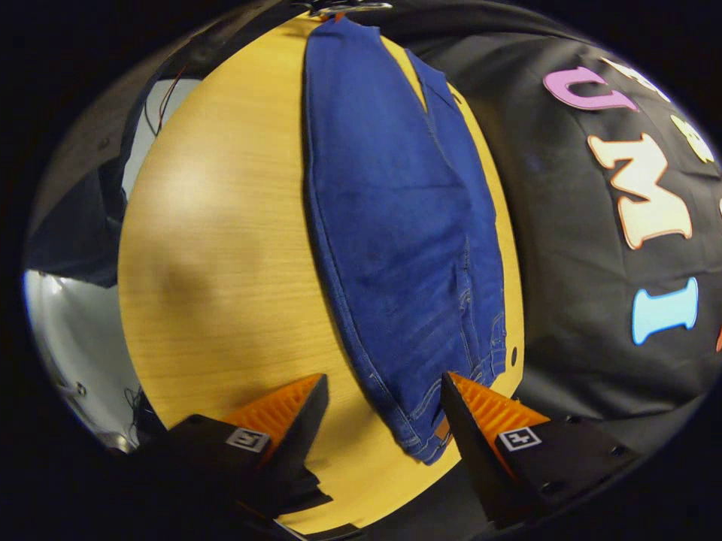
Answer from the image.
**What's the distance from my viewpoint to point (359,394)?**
0.163 m.

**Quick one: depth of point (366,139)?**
0.206 m.

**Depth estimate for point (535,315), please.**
0.542 m.

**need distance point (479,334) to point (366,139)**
0.323 m.

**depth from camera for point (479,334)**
0.309 m.

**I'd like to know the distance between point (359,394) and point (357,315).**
0.072 m.

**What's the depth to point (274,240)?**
0.142 m.

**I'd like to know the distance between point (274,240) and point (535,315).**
0.701 m.

